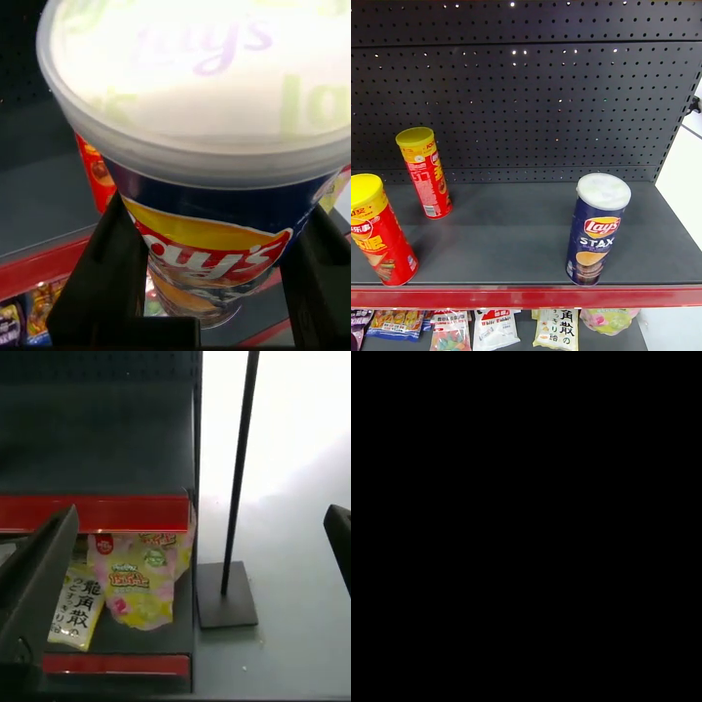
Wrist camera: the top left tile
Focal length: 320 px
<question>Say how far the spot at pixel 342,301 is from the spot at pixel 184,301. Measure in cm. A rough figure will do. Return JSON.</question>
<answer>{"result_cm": 5}</answer>
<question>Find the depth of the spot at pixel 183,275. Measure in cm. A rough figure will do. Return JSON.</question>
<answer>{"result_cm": 8}</answer>
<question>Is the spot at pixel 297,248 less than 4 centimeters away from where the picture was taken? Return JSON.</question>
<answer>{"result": false}</answer>
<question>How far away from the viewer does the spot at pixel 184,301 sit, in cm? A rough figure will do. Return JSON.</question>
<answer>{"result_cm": 10}</answer>
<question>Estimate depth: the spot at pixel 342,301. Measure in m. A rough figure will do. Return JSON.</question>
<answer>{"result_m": 0.06}</answer>
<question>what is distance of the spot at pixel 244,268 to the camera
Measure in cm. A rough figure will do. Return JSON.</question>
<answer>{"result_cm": 8}</answer>
